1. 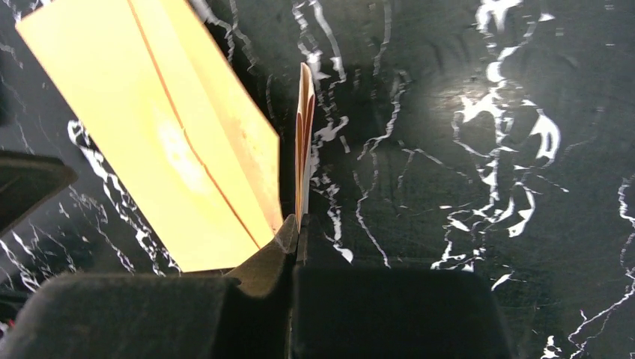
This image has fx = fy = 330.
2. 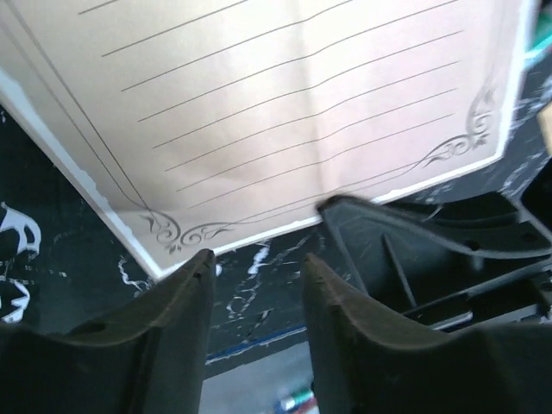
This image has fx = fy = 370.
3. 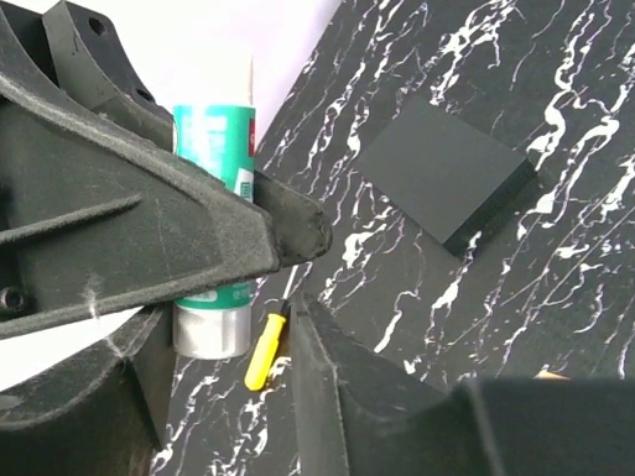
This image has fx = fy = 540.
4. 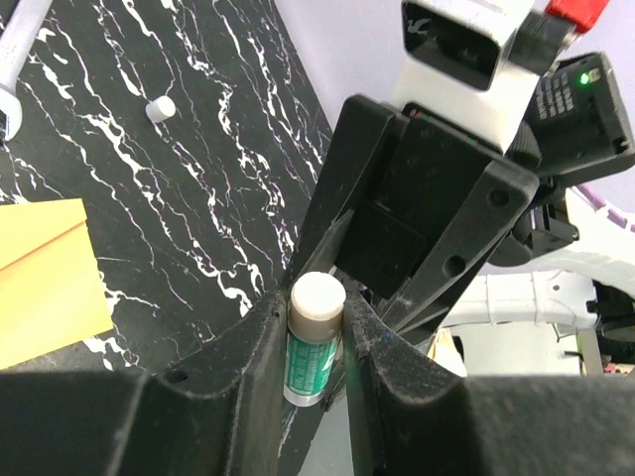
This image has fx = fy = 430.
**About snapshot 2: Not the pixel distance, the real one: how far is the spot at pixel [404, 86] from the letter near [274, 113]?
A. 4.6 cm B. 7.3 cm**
B. 7.3 cm

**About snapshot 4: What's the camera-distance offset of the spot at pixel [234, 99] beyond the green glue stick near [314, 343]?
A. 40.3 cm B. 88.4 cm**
A. 40.3 cm

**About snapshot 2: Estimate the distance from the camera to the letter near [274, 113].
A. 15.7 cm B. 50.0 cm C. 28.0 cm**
A. 15.7 cm

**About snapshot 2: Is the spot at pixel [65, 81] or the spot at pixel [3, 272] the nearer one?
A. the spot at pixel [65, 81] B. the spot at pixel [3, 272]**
A. the spot at pixel [65, 81]

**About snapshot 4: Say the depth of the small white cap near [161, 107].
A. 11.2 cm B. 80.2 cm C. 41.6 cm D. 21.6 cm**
C. 41.6 cm

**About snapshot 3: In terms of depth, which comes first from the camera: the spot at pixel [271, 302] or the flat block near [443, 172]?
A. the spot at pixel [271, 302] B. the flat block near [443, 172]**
B. the flat block near [443, 172]

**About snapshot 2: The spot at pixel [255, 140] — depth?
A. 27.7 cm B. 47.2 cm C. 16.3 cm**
C. 16.3 cm

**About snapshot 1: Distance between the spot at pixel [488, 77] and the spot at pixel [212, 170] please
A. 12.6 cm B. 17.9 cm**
B. 17.9 cm

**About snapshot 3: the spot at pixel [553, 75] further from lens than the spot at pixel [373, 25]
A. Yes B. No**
B. No

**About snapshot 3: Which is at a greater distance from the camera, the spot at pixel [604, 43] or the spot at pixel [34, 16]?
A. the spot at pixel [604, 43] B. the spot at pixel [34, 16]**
A. the spot at pixel [604, 43]

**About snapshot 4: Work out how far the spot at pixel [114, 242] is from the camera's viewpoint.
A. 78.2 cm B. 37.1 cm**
B. 37.1 cm

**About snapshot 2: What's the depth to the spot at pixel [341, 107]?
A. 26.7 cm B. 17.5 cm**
B. 17.5 cm

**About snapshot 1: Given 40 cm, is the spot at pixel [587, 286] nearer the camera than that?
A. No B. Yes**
B. Yes

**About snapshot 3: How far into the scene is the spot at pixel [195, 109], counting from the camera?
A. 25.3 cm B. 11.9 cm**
B. 11.9 cm

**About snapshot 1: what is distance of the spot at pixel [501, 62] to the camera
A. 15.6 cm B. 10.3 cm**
A. 15.6 cm

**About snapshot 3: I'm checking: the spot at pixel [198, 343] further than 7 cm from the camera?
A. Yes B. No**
A. Yes

